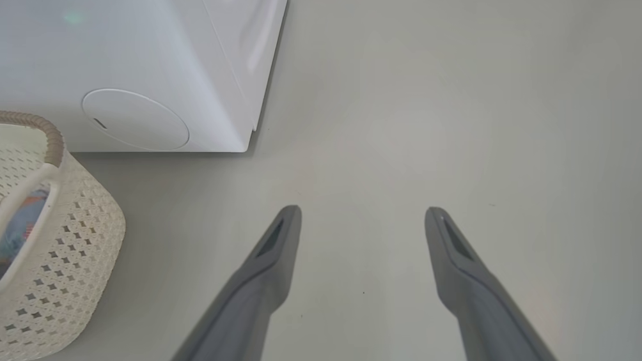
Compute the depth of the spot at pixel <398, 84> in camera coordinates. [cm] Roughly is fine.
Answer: ~50cm.
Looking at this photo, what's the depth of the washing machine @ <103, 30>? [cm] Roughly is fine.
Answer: ~28cm.
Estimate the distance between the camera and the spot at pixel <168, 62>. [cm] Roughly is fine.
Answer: ~30cm.
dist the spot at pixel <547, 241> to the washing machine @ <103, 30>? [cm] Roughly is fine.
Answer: ~49cm.
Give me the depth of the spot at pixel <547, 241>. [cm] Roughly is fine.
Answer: ~34cm.
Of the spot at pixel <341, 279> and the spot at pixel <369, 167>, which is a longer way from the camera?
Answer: The spot at pixel <369, 167>.
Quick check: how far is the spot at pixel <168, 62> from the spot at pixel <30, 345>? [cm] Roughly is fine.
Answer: ~28cm.
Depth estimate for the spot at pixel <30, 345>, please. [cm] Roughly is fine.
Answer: ~28cm.
